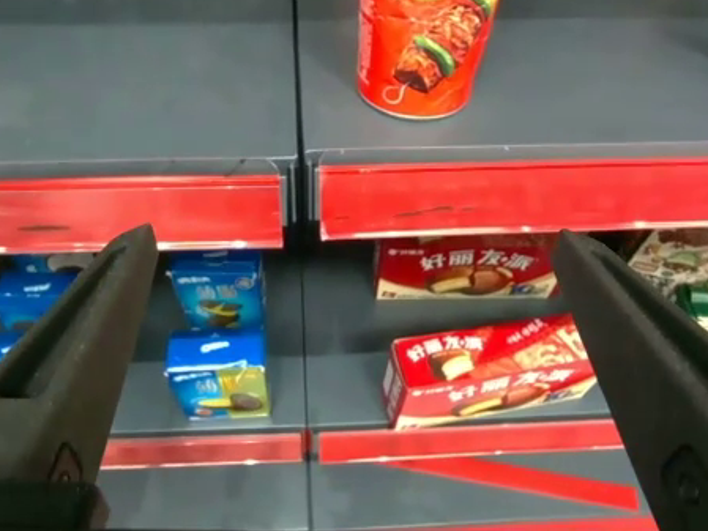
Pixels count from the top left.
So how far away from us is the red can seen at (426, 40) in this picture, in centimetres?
25.4 cm from the camera.
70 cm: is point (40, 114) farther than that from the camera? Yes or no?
No
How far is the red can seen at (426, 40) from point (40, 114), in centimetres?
Around 21.6 cm, point to point.
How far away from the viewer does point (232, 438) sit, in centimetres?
It's 60.8 cm away.
